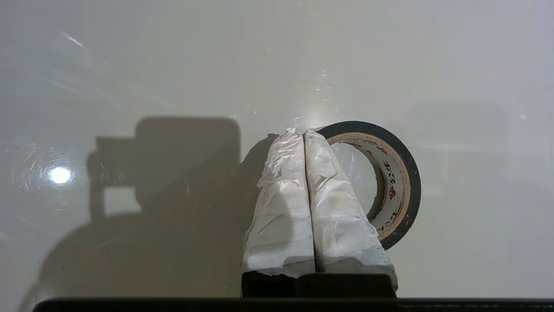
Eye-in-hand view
Measured from the camera, the spot at pixel (425, 284) is 218 mm away.
